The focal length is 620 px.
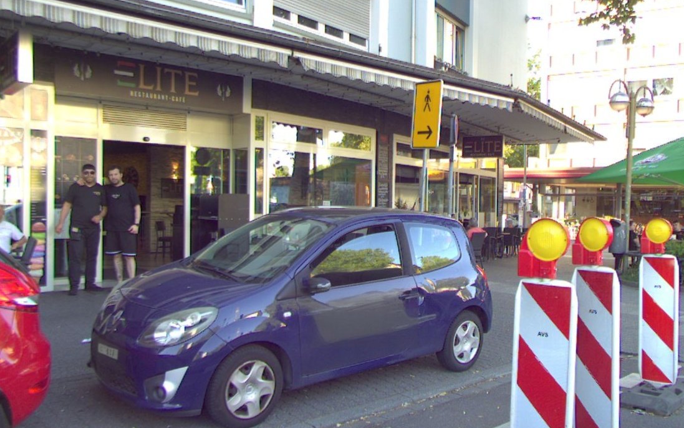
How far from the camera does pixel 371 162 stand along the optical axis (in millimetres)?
13525

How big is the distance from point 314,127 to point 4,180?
18.3 ft

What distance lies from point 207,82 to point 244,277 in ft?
21.8

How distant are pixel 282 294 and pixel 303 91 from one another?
25.8 ft

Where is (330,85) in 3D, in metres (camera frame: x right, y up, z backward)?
(-0.21, 2.35, -11.76)

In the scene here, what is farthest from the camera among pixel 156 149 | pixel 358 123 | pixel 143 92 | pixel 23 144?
pixel 156 149

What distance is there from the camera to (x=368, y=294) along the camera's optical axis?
16.2 ft

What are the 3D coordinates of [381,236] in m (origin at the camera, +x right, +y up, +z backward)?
(0.37, -0.19, -5.64)

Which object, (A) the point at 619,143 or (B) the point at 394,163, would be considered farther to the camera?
(A) the point at 619,143

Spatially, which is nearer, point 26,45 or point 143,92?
point 26,45

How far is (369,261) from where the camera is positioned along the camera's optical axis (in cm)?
571

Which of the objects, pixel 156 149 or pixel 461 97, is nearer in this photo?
pixel 461 97

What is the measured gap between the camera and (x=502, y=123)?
16953 millimetres

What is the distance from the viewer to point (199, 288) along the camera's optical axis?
4479 millimetres

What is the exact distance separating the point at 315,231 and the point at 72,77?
591 centimetres

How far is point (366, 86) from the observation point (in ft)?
38.7

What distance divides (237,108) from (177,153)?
4938mm

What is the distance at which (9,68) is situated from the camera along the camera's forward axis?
8.02 metres

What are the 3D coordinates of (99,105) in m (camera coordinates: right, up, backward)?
(-3.84, 1.65, -10.07)

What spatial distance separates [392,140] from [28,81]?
7.65 m

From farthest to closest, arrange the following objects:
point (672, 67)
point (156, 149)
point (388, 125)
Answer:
point (672, 67)
point (156, 149)
point (388, 125)

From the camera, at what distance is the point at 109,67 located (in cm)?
941

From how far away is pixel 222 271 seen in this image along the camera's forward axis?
474 centimetres
